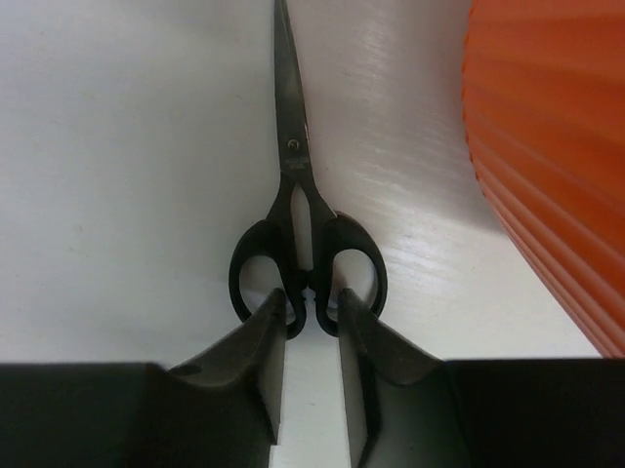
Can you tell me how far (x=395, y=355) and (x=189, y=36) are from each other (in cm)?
9.9

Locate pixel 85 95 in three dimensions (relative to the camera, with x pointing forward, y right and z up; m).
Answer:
(0.113, -0.069, 0.042)

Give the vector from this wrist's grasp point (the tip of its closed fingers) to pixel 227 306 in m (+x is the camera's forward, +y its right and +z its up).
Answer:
(0.002, -0.034, -0.004)

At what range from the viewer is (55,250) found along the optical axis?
0.14 m

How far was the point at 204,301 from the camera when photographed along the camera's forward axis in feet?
0.49

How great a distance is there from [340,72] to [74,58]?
2.98 inches

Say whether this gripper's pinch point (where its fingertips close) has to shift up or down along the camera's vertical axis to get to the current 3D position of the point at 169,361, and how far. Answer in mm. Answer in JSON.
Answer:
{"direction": "down", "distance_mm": 31}

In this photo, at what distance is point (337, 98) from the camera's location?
0.11 meters

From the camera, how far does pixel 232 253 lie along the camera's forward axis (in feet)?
0.45

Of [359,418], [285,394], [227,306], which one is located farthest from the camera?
[285,394]

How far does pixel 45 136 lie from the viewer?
0.390ft

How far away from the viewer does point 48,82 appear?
111 mm

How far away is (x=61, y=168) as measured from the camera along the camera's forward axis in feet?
0.41

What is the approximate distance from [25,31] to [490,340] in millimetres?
190

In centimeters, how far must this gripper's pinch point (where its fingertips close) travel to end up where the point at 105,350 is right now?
9.4

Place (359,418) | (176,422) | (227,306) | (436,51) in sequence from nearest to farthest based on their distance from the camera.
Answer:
1. (176,422)
2. (359,418)
3. (436,51)
4. (227,306)

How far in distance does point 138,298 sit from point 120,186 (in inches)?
1.86

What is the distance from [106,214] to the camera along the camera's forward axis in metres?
0.13

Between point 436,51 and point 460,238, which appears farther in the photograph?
point 460,238

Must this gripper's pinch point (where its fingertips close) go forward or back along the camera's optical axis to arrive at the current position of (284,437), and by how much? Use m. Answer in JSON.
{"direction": "forward", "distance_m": 0.043}

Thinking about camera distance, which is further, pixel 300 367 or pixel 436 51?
pixel 300 367

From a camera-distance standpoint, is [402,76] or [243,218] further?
[243,218]

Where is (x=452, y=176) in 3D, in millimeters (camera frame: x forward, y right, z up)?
(124, 44, 19)

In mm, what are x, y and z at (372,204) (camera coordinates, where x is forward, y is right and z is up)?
(129, 18, 11)

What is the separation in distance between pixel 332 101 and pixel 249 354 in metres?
0.07

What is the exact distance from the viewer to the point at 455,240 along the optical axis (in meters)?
0.14
